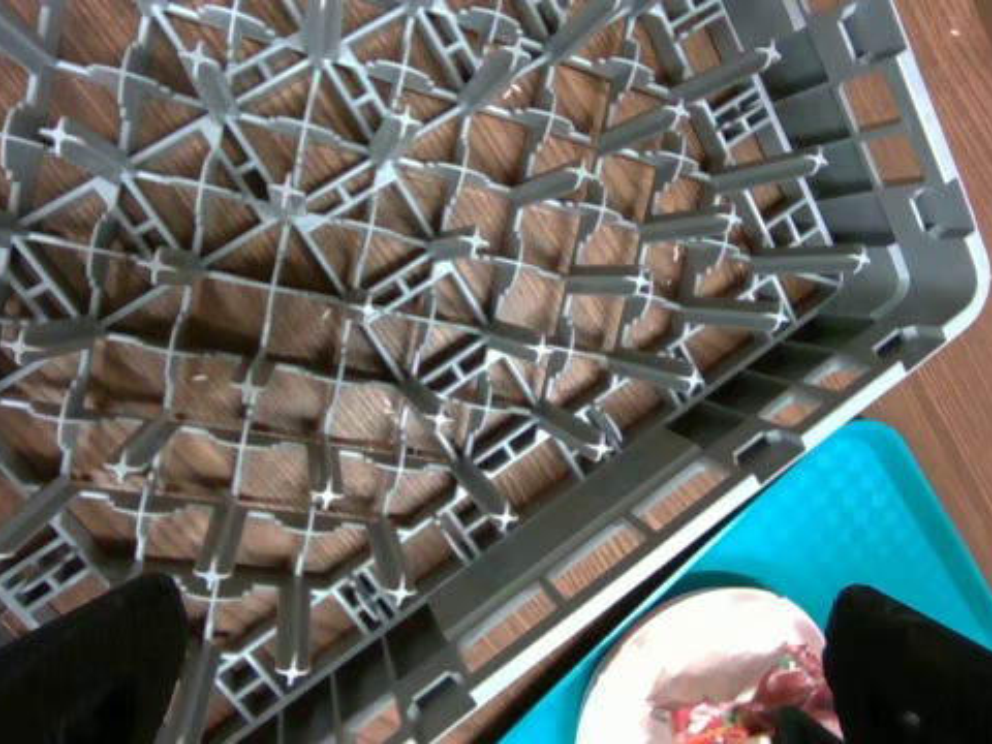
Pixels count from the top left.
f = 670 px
Question: Hit the grey dish rack @ (862, 234) from its left side, as seen in the image: would it move toward the picture's middle?
Answer: no

Question: Would panning the wrist camera slightly right bring the grey dish rack @ (862, 234) nearer the image centre?
Answer: yes

